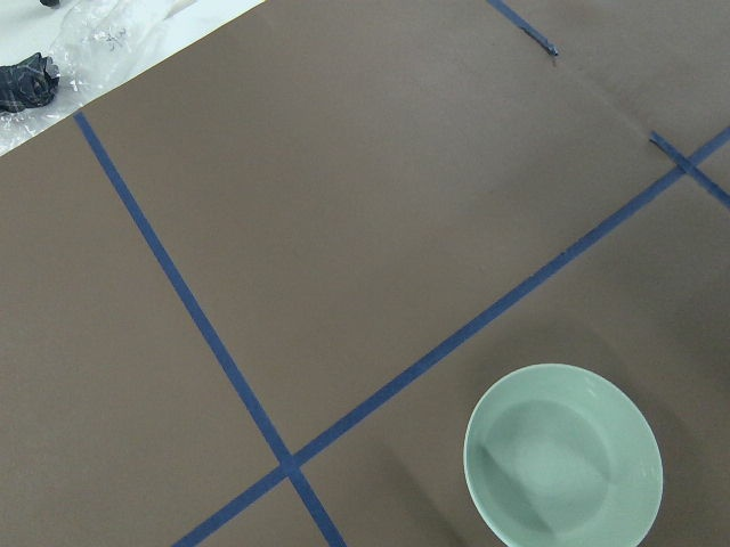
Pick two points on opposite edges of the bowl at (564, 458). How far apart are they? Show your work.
Physical size ≈ 12.1 cm
Edge pixels: (464, 455), (659, 455)
Size in the image = 659 − 464 = 195 px
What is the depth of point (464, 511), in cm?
36.1
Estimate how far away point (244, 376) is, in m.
0.408
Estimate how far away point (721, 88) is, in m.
0.466
